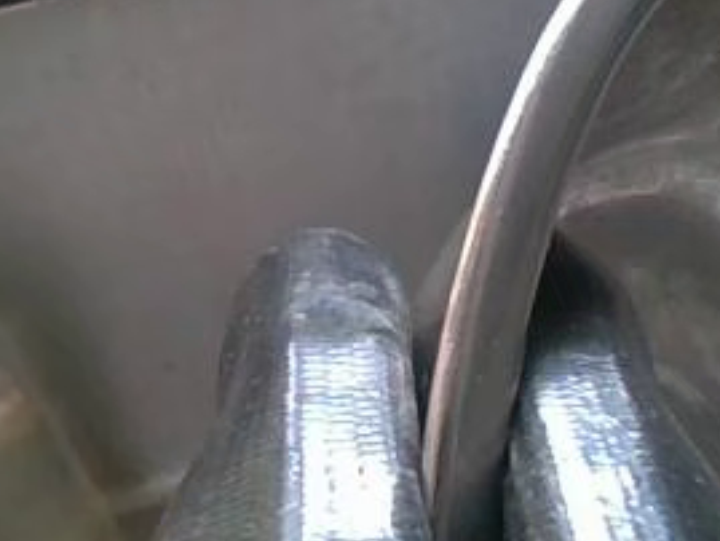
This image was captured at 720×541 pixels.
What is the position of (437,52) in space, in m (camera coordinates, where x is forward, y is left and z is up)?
(0.353, -0.026, 0.073)

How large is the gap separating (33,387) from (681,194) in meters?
0.272

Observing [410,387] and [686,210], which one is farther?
[686,210]

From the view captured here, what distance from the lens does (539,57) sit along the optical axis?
7.9 centimetres

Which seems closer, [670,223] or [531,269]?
[531,269]

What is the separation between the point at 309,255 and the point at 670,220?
77 millimetres

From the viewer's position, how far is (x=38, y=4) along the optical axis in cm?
32.1

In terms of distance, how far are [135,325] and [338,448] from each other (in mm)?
339

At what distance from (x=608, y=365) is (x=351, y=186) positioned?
307 mm

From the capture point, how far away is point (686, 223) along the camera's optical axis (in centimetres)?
14.5

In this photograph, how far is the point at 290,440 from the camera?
64 millimetres

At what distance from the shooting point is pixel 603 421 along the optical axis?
6.7 cm

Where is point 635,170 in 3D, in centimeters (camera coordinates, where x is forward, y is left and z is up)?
(13.7, -3.6, 1.3)

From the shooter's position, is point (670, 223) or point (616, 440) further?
point (670, 223)

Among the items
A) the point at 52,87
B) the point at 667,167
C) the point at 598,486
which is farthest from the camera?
the point at 52,87

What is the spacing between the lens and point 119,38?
13.06 inches

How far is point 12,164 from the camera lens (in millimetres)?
350

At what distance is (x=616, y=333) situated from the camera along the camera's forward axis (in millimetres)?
74

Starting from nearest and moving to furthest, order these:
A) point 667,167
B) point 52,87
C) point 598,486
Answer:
point 598,486 → point 667,167 → point 52,87

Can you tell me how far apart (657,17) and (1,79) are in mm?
262

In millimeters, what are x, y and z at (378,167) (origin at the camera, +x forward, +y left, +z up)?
(373, -6, 37)

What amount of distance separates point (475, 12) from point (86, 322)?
178mm

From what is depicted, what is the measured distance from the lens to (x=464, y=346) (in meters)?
0.070
